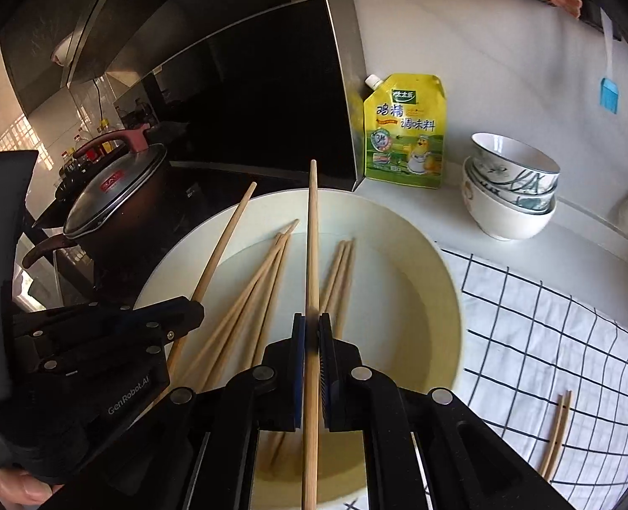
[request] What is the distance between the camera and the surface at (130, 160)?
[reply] 26.2 centimetres.
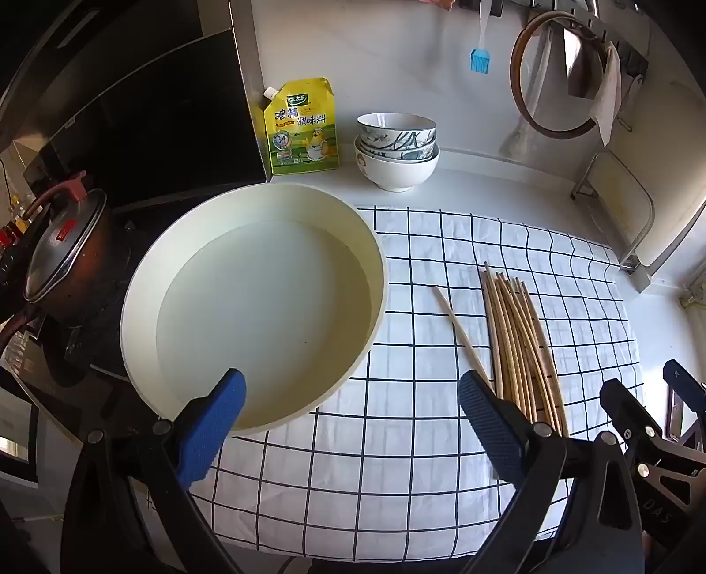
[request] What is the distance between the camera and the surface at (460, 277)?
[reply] 32.7 centimetres.
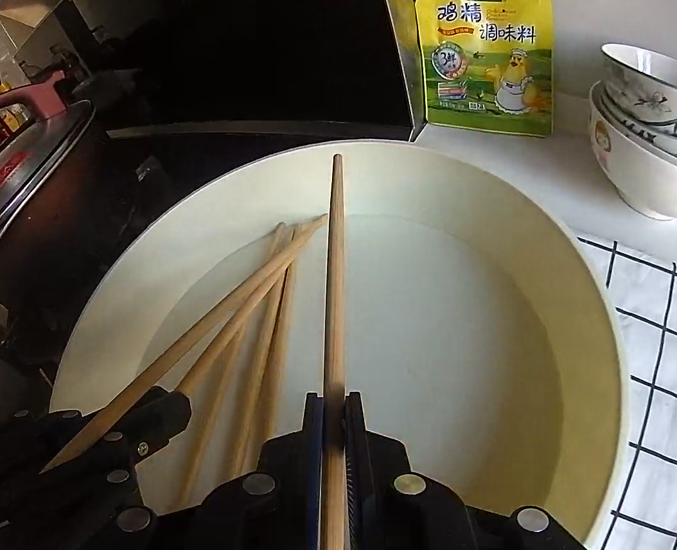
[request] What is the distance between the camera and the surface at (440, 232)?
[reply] 24.1 centimetres.
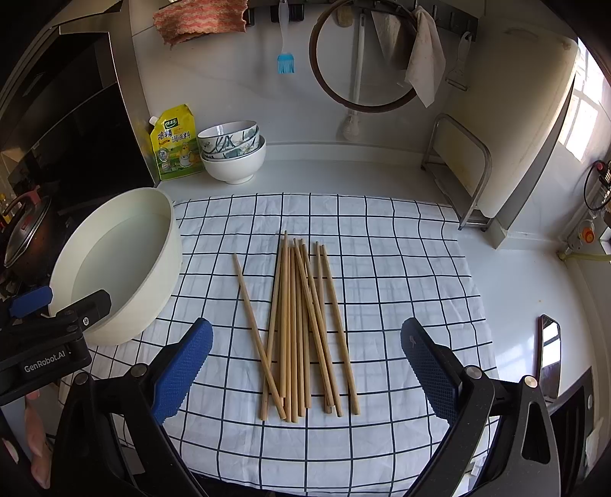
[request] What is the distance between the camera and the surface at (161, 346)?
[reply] 25.4 centimetres.
